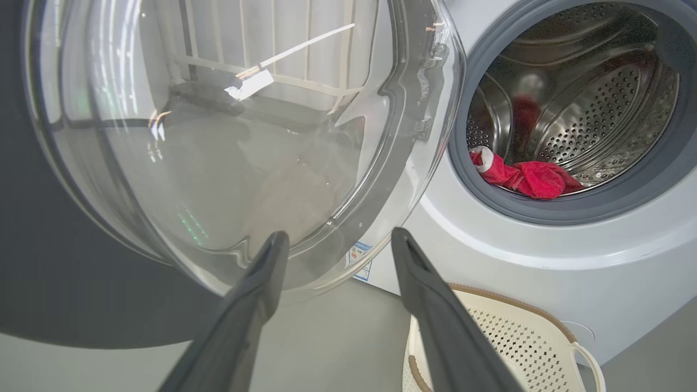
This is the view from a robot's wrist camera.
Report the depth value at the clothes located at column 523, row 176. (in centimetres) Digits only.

45.6

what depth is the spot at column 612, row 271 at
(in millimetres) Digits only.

396

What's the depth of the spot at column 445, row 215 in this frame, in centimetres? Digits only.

47.1

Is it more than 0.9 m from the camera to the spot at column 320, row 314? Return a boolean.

false

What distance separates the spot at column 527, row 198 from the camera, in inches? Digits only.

17.4

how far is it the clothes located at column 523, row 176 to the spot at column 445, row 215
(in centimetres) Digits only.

14.8

